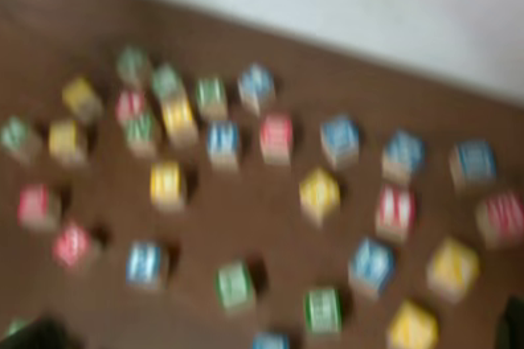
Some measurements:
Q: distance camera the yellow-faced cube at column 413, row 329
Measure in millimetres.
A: ~360 millimetres.
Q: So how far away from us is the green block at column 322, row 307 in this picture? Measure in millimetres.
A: ~378 millimetres.
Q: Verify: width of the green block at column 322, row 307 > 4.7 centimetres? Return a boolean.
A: False
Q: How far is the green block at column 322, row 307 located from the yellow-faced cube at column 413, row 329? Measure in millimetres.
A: ~78 millimetres.
